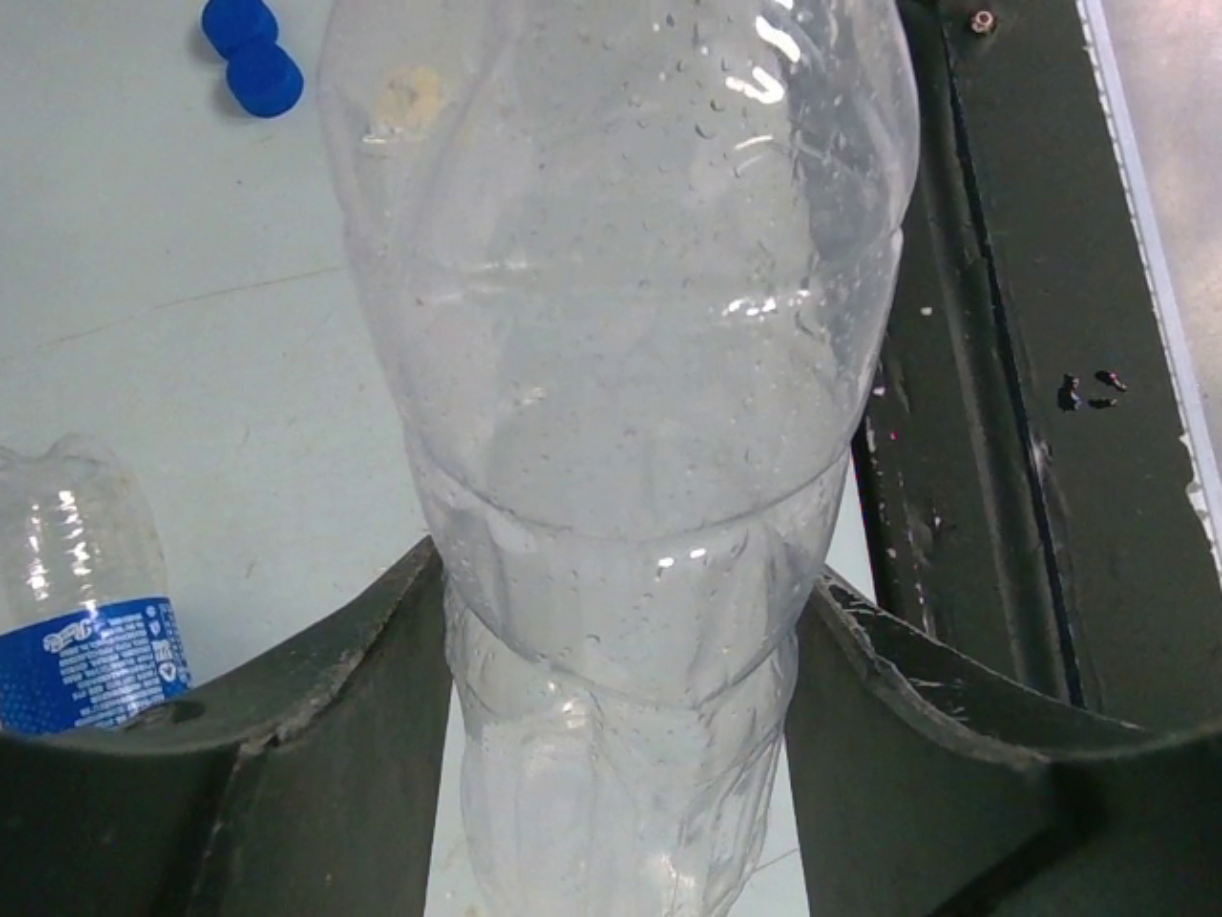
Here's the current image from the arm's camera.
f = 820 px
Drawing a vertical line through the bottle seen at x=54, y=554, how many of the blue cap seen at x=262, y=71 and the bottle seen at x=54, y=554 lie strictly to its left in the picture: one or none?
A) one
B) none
B
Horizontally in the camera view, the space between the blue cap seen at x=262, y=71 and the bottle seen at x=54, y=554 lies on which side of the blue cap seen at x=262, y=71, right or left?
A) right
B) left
B
